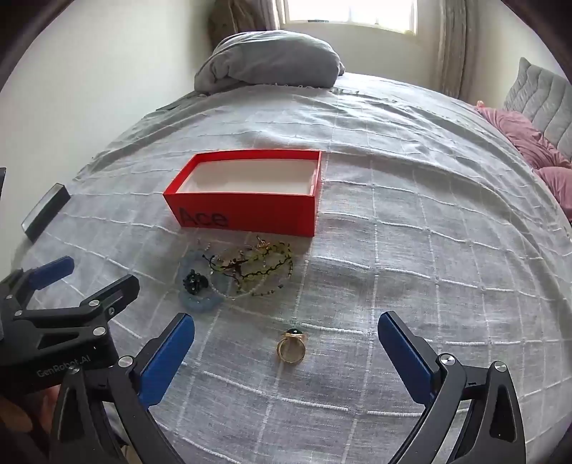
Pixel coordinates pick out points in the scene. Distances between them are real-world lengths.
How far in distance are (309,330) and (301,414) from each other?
0.075 metres

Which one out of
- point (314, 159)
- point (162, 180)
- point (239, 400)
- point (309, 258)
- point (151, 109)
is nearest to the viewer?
point (239, 400)

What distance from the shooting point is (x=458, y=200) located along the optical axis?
26.7 centimetres

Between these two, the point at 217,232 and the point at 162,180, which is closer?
the point at 217,232

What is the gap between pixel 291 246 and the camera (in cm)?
23.6

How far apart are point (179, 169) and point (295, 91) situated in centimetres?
52.7

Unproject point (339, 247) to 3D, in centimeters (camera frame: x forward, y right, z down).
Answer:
(23.1, 5.6, -0.4)

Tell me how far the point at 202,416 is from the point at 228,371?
0.050m

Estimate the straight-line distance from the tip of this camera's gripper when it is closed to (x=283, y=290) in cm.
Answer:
7.9

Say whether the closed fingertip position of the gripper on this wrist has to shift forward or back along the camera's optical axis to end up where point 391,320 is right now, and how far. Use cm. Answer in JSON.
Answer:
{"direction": "back", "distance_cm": 3.3}

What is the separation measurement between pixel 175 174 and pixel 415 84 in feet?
8.150

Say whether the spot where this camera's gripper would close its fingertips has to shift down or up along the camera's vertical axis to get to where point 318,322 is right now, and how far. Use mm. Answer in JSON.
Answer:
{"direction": "down", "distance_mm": 27}

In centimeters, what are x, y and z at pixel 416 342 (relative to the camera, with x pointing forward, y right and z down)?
(7.6, 5.5, 3.9)

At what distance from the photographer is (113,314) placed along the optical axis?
3.83 inches

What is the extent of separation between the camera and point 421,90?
0.855 m

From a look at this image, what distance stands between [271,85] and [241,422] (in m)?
0.927

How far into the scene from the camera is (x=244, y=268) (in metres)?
0.222

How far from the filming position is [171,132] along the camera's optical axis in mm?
486

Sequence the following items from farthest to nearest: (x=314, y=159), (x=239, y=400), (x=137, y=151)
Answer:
(x=137, y=151)
(x=314, y=159)
(x=239, y=400)

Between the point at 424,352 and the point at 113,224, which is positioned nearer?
the point at 424,352

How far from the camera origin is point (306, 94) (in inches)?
23.78

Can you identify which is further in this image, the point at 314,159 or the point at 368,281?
the point at 314,159

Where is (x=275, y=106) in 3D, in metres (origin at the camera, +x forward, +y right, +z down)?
(0.533, -0.033, -0.416)

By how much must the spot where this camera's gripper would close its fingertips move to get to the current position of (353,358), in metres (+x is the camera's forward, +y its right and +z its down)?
(0.035, 0.054, 0.054)

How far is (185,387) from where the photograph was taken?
15.3 cm

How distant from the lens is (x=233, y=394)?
151 mm

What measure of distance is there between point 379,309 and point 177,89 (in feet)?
6.991
